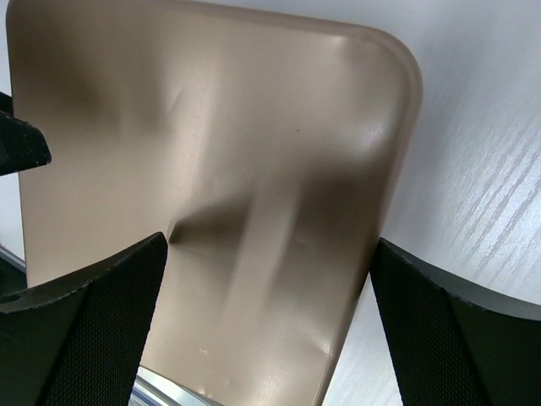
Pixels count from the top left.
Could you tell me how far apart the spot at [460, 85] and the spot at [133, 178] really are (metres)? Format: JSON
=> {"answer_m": 0.149}
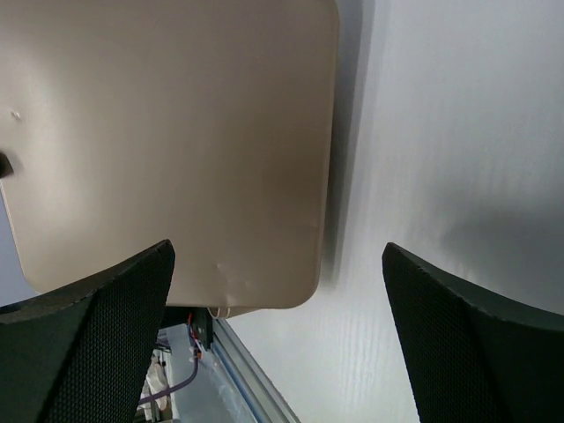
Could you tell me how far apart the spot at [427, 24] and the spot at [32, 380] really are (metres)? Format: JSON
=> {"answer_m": 0.174}
